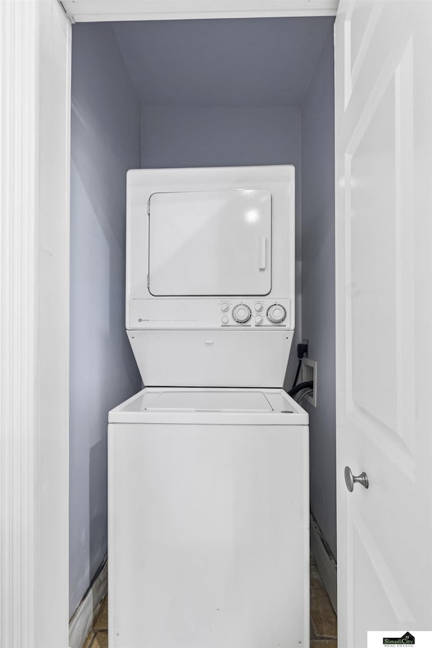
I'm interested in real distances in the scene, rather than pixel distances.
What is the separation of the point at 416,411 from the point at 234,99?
2.42 meters

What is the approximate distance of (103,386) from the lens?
1.72 metres

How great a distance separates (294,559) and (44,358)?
1.04m

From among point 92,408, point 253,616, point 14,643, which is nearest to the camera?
point 14,643

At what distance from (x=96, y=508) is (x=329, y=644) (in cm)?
100

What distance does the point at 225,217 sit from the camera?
5.81ft

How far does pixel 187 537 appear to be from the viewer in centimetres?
135

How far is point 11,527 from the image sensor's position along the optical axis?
82 centimetres

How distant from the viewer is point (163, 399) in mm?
1627

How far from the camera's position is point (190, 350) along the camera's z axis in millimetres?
1838

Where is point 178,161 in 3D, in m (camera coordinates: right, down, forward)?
(-0.23, -1.01, 2.54)

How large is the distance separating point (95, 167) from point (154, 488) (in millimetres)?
1257

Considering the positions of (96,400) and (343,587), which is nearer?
(343,587)

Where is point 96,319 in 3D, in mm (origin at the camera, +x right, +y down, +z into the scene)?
(-486, -18, 1653)

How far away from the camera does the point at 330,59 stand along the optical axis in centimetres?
187

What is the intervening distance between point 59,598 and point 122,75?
2230mm

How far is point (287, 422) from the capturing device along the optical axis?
1.35 meters

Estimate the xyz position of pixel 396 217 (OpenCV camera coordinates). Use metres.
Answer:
(0.27, -0.16, 0.60)

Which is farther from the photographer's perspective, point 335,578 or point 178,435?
point 335,578

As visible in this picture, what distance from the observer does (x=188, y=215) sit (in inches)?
70.4

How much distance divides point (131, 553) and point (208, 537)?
0.86ft

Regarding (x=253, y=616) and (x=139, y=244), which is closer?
(x=253, y=616)

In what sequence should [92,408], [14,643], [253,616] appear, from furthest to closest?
[92,408], [253,616], [14,643]
